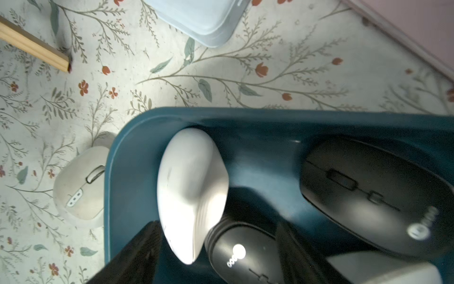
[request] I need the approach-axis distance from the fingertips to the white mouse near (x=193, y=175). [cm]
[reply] 2.7 cm forward.
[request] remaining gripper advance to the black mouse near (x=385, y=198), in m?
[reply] About 0.014 m along the axis.
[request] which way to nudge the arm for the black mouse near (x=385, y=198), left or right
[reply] That's right.
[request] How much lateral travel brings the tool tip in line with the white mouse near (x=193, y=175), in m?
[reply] Should be 0.020 m to the left.
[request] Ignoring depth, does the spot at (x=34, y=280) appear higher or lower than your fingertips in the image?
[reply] The spot at (x=34, y=280) is lower in the image.
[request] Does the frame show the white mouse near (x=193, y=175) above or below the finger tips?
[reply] In the frame, the white mouse near (x=193, y=175) is above the finger tips.
